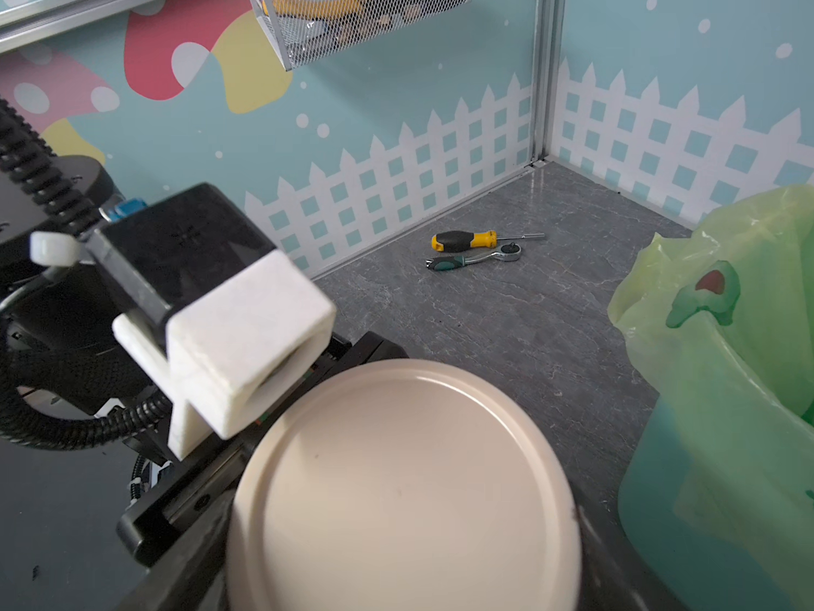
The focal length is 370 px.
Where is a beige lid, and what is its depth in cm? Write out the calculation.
Pixel: (406, 527)
Edge pixels: (234, 504), (572, 504)
Size in pixels = 572 − 234 = 338 px
Real size ≈ 8.1 cm
Depth = focal length × real size / size in pixels = 370 × 8.1 / 338 = 8.9 cm
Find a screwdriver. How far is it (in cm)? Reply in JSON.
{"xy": [449, 242], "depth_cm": 62.1}
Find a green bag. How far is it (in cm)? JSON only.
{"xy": [765, 314], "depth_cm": 18.7}
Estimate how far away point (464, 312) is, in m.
0.548
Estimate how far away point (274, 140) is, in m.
0.589
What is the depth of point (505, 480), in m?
0.094
